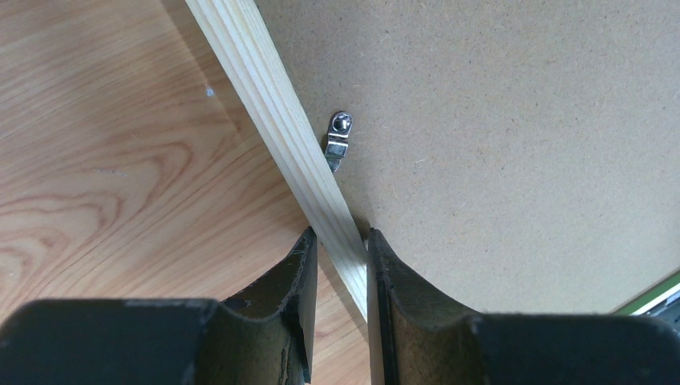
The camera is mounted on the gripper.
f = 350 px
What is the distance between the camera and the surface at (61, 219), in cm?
11.3cm
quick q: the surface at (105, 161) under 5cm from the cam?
no
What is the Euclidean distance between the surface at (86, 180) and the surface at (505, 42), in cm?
15.7cm
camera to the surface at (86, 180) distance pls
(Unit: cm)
11.0cm
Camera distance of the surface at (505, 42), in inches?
5.2in
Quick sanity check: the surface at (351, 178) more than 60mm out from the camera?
yes
